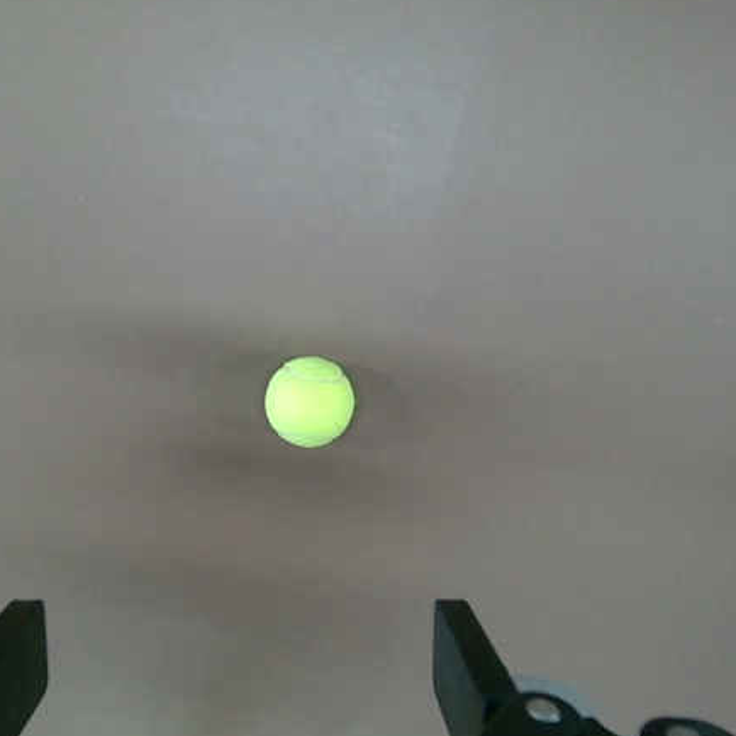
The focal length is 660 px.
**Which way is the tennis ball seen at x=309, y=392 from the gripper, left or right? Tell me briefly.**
The tennis ball seen at x=309, y=392? right.

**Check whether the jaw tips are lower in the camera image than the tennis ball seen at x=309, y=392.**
Yes.

